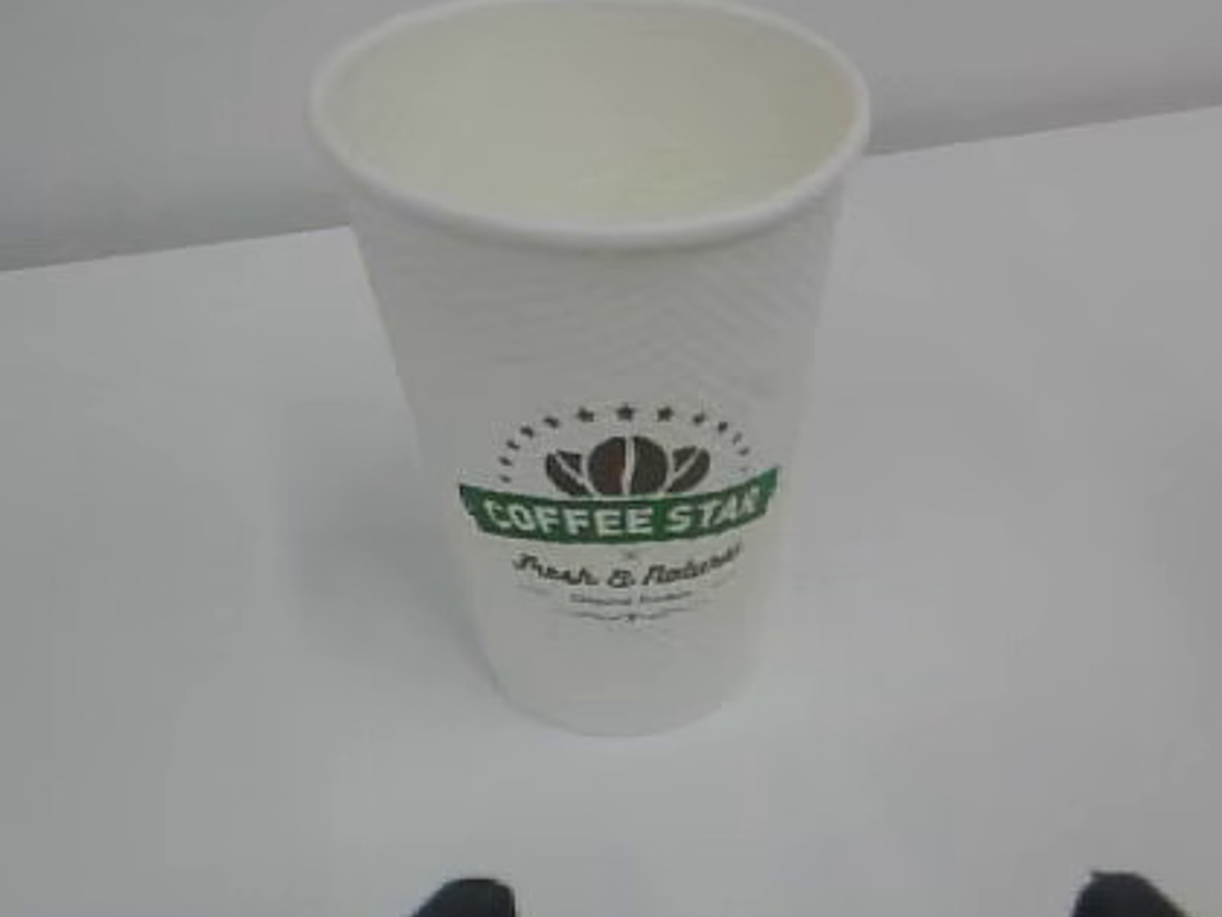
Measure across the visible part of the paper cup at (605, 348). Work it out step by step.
Actual size ≈ 6.8 cm
Edges: (415, 411), (821, 279)
Apparent size = √((821 − 415)² + (411 − 279)²) = 427 px
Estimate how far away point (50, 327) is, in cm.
38.0
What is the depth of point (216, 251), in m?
0.412
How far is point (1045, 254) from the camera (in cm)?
43.0
